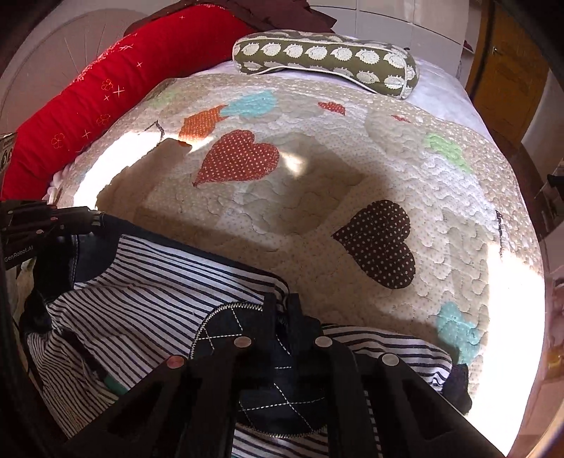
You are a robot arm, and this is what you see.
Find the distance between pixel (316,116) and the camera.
24.8 centimeters or so.
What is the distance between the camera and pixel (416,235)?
Its depth is about 16.2 centimeters.
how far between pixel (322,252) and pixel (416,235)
My estimate is 8.9 centimeters.
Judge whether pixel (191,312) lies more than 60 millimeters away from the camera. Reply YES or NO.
YES.
